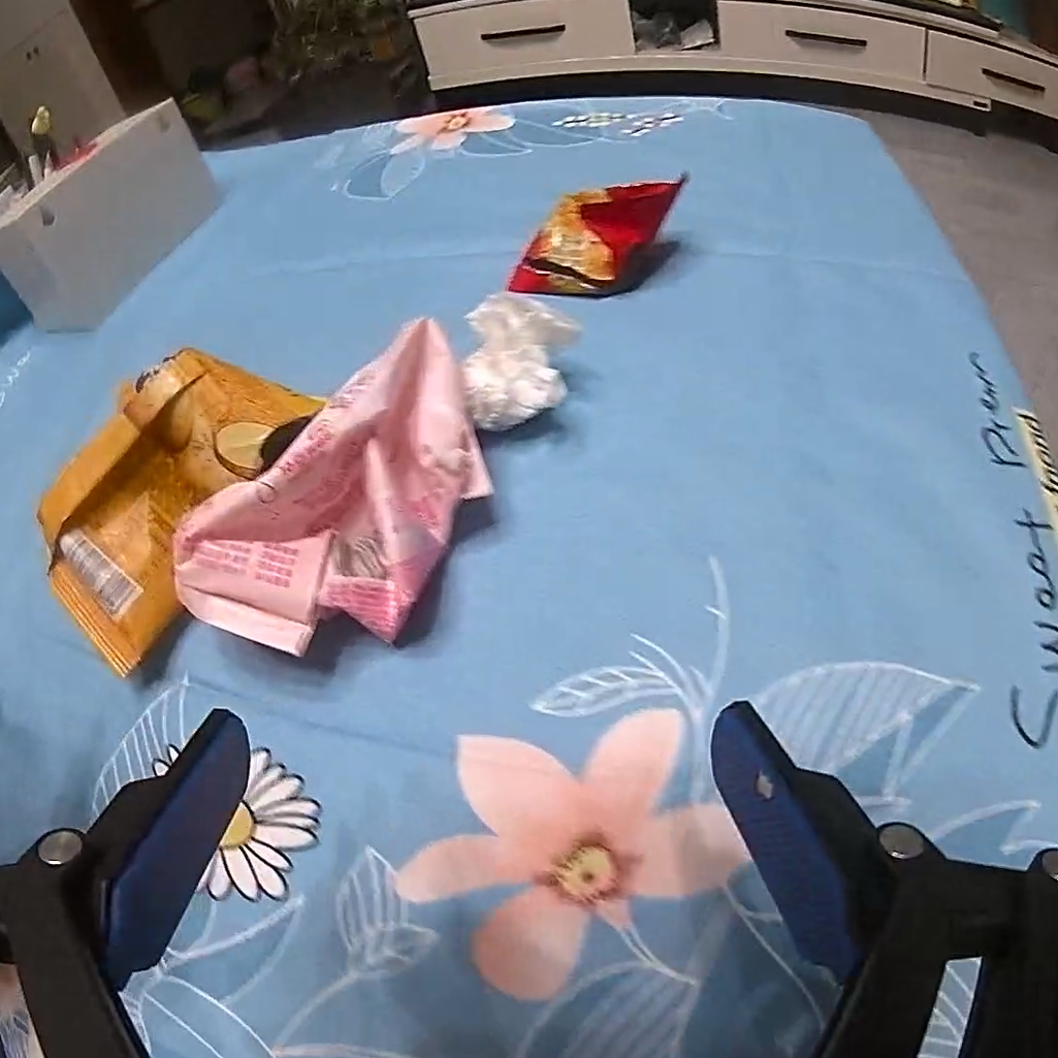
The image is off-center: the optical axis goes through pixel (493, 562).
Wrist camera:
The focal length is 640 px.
- Give the position of the pink wrapper in the camera frame (x right, y down, z forward), in cm.
= -4.2, -1.0, 19.5
- Tell me the x, y and z of the white crumpled tissue as seen from the camera, in cm, with x right, y down, z forward.
= 0.9, -6.4, 22.8
